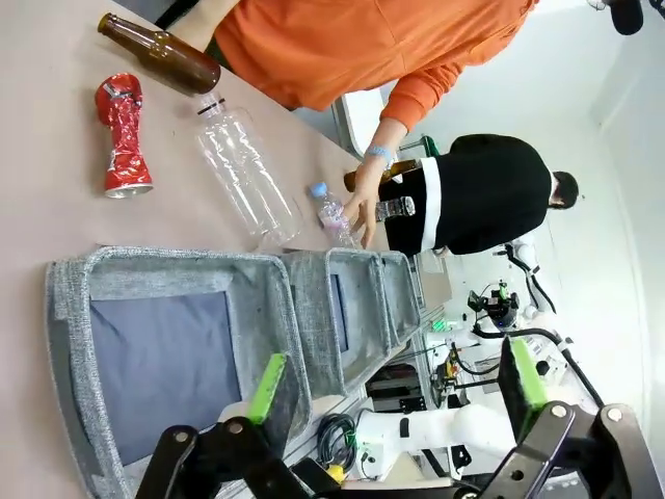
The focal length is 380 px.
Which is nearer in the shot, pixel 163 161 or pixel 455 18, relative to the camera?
pixel 163 161

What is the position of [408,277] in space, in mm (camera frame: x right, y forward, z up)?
(221, 1080, -63)

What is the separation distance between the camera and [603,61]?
6.382ft

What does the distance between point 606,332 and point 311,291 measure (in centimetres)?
342.8

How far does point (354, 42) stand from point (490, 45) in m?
0.317

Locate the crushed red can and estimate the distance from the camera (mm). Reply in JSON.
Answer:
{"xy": [121, 136], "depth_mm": 310}

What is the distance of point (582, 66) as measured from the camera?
6.751 feet

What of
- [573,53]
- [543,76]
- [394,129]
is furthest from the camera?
[543,76]

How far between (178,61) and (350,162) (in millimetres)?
701

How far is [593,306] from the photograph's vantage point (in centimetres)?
281.3

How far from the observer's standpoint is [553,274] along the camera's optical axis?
299.8 centimetres

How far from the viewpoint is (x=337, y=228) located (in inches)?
30.80

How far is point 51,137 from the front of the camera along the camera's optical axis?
0.277 m

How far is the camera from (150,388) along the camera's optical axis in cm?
32.8

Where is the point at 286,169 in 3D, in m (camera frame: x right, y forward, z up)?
(-0.089, 0.705, 0.163)

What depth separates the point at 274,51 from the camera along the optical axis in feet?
2.130

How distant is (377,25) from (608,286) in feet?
10.781

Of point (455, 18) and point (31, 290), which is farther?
point (455, 18)
